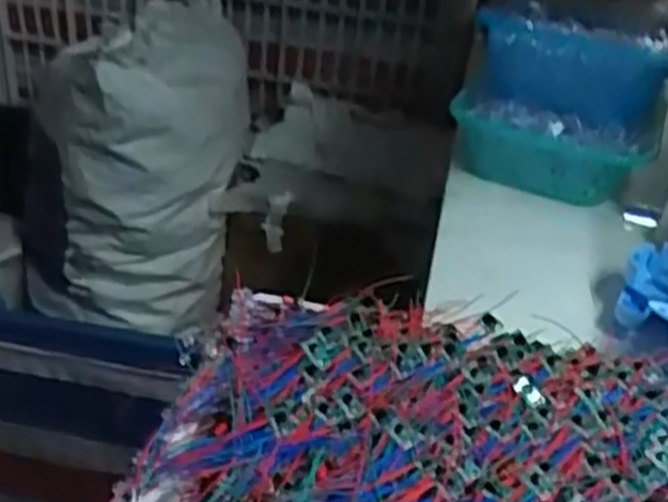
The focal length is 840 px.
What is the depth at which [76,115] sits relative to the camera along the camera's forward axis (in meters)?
0.969

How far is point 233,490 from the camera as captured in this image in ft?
1.246

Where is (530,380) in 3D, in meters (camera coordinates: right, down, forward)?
(0.104, 0.068, 0.445)

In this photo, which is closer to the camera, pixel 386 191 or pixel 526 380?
pixel 526 380

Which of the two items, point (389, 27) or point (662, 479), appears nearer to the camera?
point (662, 479)

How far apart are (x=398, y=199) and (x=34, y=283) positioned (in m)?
0.520

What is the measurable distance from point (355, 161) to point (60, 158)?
0.375 metres

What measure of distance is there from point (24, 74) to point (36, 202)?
0.439 meters

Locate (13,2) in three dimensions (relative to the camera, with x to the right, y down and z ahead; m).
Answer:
(-0.537, -0.416, 1.411)

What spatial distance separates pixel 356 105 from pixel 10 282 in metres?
0.581

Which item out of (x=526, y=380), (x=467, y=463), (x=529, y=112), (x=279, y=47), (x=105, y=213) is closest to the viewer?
(x=467, y=463)

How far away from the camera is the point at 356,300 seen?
0.480 m

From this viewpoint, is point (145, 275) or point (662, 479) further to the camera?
point (145, 275)

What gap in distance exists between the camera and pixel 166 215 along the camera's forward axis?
107.7 centimetres

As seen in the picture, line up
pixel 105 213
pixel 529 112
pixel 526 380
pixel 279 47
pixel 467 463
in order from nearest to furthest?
pixel 467 463 → pixel 526 380 → pixel 529 112 → pixel 105 213 → pixel 279 47

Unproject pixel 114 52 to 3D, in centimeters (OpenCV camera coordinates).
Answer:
(-25.6, -23.1, 98.5)

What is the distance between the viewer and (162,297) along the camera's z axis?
3.841 feet

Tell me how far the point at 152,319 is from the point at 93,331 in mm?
235

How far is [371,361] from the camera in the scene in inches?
17.55

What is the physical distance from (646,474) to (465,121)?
0.409 metres

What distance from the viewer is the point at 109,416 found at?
1.041 m

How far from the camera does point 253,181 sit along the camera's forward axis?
1.148m

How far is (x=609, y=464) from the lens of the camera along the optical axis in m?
0.406
